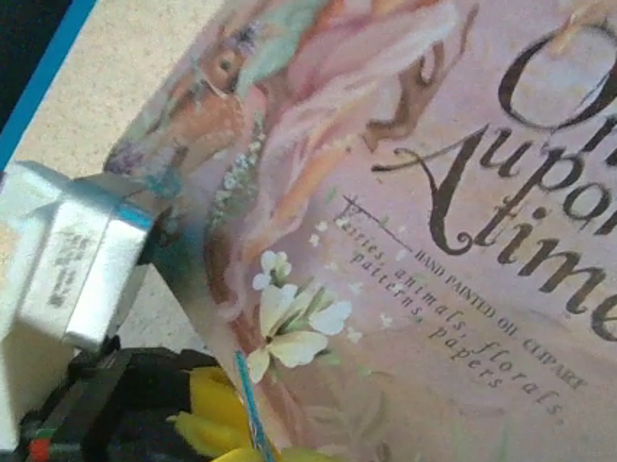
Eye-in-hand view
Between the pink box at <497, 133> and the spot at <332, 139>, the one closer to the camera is the pink box at <497, 133>.
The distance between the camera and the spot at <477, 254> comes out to 133 mm.
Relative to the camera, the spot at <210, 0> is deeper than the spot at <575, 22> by 261 mm.
